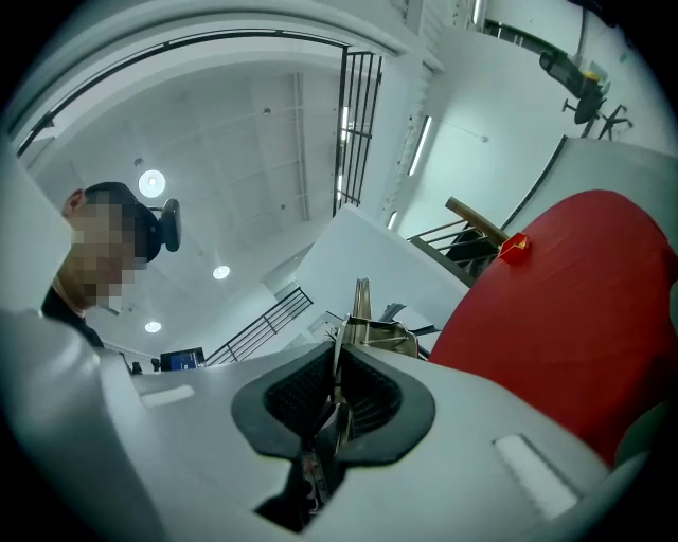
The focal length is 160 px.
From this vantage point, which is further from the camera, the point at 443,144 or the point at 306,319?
the point at 306,319

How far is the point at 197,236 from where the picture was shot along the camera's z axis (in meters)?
3.866

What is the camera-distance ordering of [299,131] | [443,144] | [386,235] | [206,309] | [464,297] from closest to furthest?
[464,297] < [386,235] < [443,144] < [299,131] < [206,309]

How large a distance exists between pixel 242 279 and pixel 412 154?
6.548 m

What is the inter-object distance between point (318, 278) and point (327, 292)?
0.350 meters

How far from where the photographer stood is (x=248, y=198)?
4499 mm

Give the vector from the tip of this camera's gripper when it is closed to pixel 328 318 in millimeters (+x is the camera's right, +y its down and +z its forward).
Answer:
(-179, 892, 2693)

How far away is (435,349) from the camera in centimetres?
76.9

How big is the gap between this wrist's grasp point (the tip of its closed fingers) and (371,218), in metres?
1.538

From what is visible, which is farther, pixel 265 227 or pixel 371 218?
pixel 265 227

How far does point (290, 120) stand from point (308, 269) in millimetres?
4419

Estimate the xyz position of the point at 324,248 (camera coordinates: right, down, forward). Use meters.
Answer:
(-0.226, -0.269, 2.468)

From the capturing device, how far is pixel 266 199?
498.6cm

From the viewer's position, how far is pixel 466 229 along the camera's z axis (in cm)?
215.2

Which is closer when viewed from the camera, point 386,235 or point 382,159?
point 386,235

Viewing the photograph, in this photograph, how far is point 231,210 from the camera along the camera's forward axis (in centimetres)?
429.7

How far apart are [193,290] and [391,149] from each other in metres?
7.039

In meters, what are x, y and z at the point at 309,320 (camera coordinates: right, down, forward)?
(-0.902, 1.680, 4.739)

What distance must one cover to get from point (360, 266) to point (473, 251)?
198.9cm

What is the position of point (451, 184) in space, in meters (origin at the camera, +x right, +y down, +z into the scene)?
(2.445, -1.760, 2.862)

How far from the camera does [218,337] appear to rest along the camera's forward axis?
14.296 feet

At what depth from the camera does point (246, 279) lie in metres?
5.498

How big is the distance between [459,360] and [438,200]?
382.3 centimetres

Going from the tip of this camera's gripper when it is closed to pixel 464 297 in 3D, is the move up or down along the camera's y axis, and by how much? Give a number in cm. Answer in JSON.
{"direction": "down", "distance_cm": 16.1}

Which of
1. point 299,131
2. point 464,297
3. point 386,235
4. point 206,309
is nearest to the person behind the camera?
point 464,297

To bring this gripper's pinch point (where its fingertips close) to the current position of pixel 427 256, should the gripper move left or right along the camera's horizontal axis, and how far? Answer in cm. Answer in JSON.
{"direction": "right", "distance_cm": 77.4}

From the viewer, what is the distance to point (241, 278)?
5434mm
